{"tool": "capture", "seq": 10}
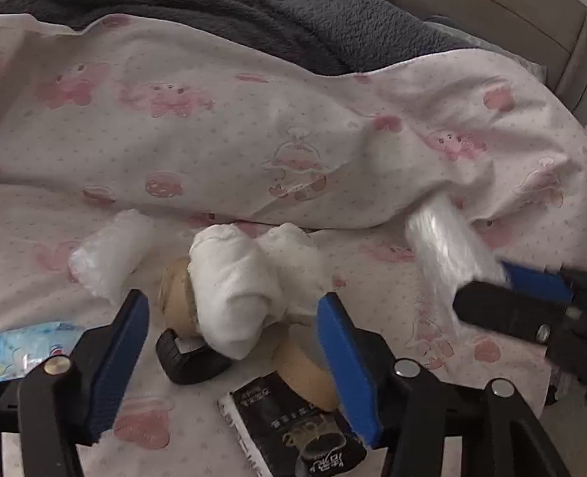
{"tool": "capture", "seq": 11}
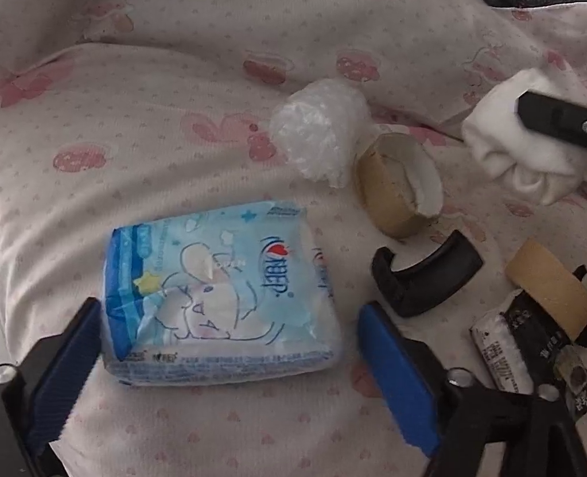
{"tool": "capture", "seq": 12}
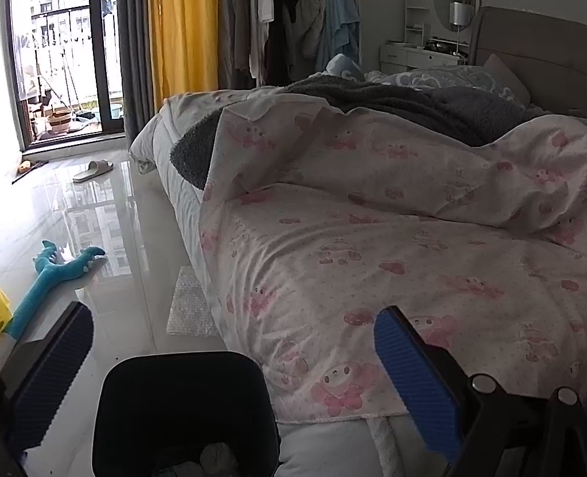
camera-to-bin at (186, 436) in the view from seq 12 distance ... 22.5 in.
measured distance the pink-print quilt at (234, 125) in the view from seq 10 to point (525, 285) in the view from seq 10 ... 8.9 in.
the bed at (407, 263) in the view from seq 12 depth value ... 15.7 in.
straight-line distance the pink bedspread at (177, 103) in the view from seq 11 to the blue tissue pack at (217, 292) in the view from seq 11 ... 5.0 in.
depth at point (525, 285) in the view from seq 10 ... 5.6 in.
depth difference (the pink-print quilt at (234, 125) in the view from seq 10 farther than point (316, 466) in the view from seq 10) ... 4.3 in.
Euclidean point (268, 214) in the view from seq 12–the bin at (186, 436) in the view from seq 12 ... 17.5 in.
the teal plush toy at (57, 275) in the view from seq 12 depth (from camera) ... 35.9 in.
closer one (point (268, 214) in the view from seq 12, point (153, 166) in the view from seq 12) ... Point (268, 214) in the view from seq 12.
